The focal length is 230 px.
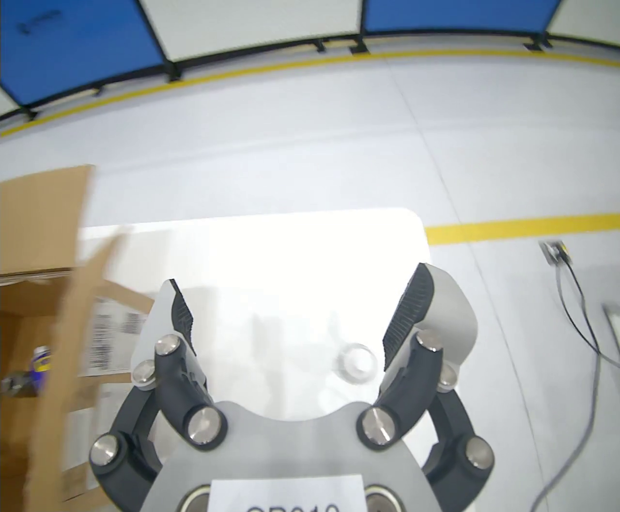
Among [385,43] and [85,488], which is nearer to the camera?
[85,488]

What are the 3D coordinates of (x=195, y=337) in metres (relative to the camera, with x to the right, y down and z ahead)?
(-0.160, 0.122, 0.339)

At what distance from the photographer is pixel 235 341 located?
1.086 ft

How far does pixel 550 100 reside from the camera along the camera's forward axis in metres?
1.431

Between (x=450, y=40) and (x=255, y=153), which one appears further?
(x=450, y=40)

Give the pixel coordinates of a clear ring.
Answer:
[356,361]

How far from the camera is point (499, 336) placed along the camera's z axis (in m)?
0.877

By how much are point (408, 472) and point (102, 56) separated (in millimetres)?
2796

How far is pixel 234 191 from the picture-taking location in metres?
1.257

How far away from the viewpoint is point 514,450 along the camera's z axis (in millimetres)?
718

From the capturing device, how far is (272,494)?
0.045 meters

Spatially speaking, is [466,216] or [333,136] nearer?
[466,216]

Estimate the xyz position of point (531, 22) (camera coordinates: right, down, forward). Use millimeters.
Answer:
(1795, -1848, 1567)

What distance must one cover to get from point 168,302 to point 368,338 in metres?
0.281

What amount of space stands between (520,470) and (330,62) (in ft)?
8.077

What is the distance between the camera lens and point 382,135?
1371mm

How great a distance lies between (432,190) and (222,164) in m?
1.167

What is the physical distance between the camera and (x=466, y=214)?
111.5cm
